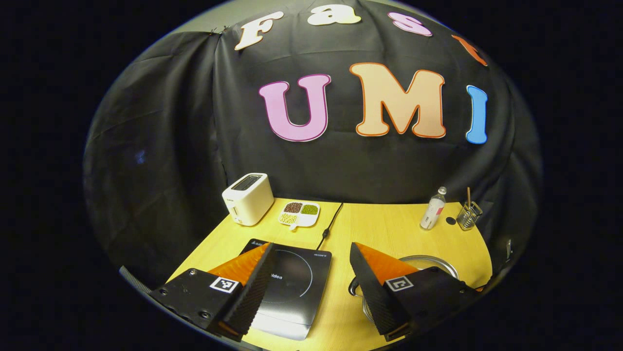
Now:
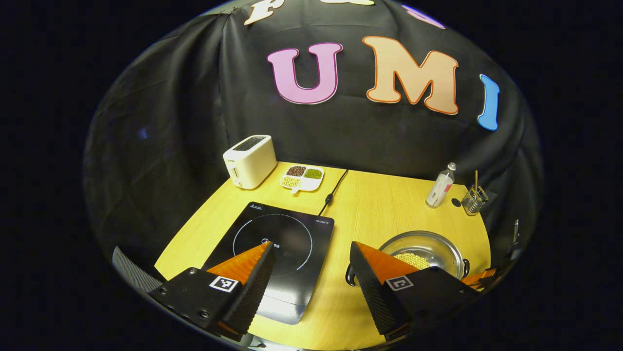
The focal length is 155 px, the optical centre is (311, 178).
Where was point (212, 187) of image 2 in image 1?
[213, 222]
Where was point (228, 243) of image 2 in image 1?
hidden
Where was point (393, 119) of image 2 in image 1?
[382, 151]
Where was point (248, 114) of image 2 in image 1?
[244, 151]
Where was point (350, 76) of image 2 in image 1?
[340, 109]
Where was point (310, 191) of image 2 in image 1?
[307, 226]
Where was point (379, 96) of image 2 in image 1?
[368, 130]
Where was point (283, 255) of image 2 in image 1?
[285, 285]
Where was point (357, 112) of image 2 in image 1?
[348, 147]
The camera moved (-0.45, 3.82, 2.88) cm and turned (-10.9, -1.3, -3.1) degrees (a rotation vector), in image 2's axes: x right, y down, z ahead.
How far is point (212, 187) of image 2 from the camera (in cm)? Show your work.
Same point in image 1: (213, 222)
Lens distortion: too large to triangulate
Depth by eye ≈ 67.6 cm
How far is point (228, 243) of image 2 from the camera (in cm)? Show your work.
Same point in image 1: hidden, so can't triangulate
Depth by eye ≈ 28.9 cm
